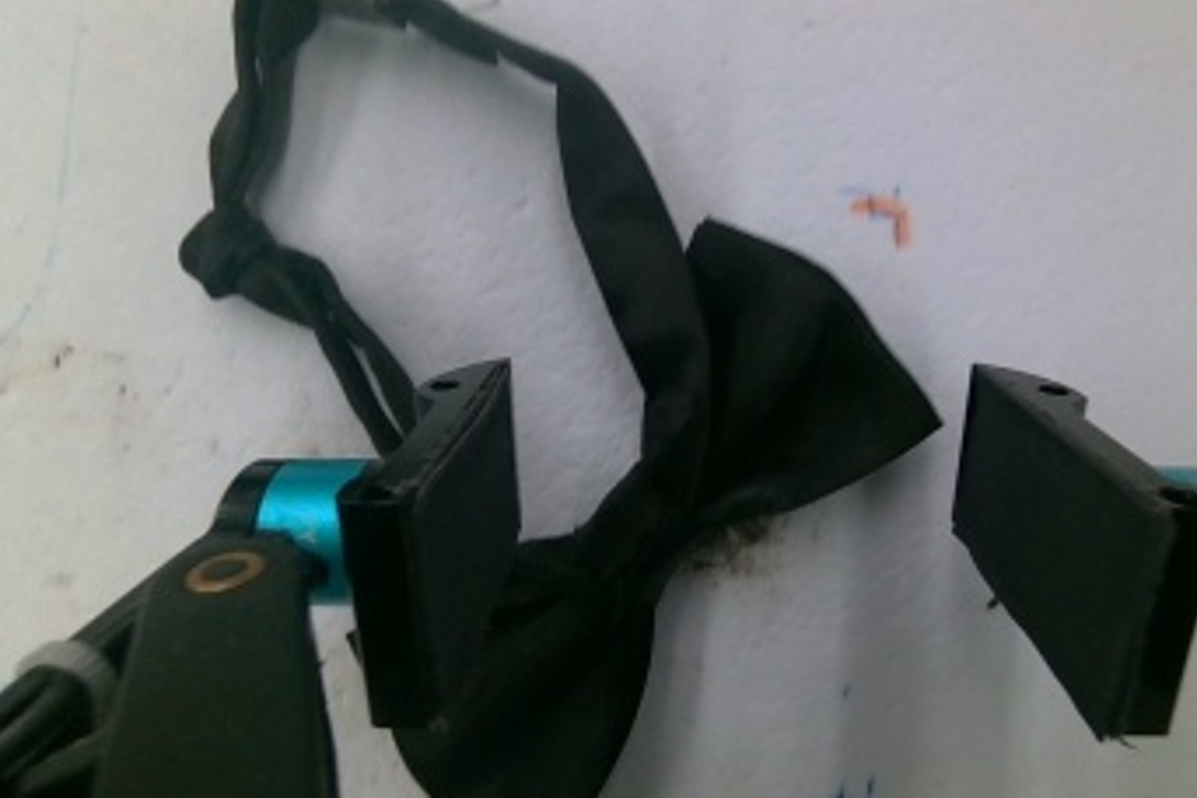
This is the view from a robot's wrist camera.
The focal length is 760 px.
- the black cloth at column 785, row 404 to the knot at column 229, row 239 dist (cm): 9.6
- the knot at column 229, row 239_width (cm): 1.4
